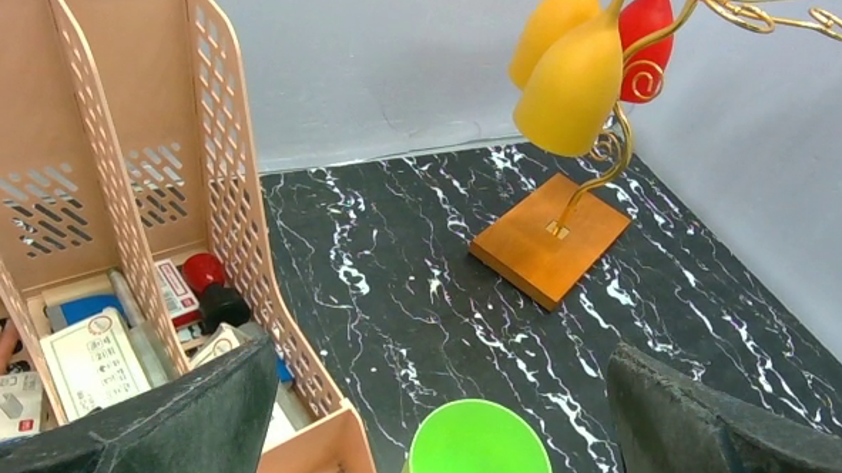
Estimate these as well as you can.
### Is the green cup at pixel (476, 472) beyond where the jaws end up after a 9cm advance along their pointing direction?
no

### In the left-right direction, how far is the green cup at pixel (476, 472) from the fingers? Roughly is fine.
Looks like 2cm to the right.

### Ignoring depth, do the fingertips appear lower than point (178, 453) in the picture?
No.

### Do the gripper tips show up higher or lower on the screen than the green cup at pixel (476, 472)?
In the photo, the gripper tips appear higher than the green cup at pixel (476, 472).

